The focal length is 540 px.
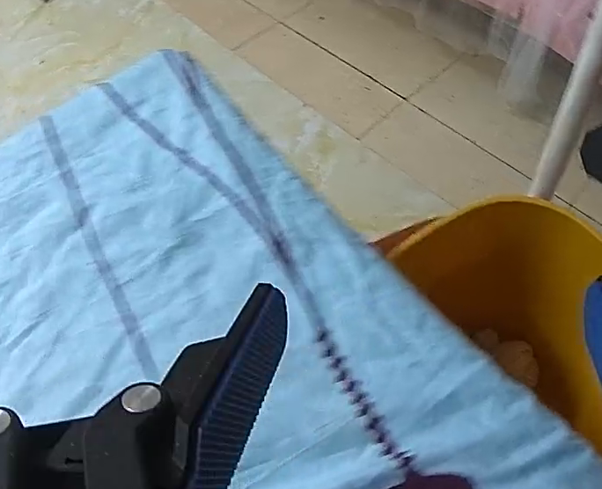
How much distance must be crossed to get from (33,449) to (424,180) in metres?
1.192

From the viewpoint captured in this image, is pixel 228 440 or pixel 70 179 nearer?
pixel 228 440

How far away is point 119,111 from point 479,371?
0.256m

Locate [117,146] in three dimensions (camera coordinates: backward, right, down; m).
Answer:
(-0.307, -0.111, -0.054)

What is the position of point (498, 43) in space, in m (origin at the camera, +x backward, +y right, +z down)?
(-1.208, 0.482, -0.497)

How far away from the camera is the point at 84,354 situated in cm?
24.6

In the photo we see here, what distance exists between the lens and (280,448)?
218mm

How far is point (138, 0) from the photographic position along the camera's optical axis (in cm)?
167.3

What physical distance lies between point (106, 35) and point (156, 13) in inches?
7.22

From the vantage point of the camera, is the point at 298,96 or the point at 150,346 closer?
the point at 150,346

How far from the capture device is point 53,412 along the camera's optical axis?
23.1 centimetres

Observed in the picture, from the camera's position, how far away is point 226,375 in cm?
9.4

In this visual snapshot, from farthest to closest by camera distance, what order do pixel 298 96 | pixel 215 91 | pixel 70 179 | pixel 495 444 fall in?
pixel 298 96 > pixel 215 91 > pixel 70 179 > pixel 495 444

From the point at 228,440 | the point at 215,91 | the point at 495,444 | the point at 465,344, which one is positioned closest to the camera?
the point at 228,440

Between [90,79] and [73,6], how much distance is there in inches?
17.96

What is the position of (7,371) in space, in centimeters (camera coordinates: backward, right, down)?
(-24.2, -15.2, 6.9)

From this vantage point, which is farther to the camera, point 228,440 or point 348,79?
point 348,79

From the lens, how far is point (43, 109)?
1430mm

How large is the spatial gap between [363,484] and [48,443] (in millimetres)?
154

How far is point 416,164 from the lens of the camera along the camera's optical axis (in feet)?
4.055

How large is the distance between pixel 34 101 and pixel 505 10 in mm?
1341

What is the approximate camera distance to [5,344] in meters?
0.250

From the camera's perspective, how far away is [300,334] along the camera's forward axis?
0.806 ft
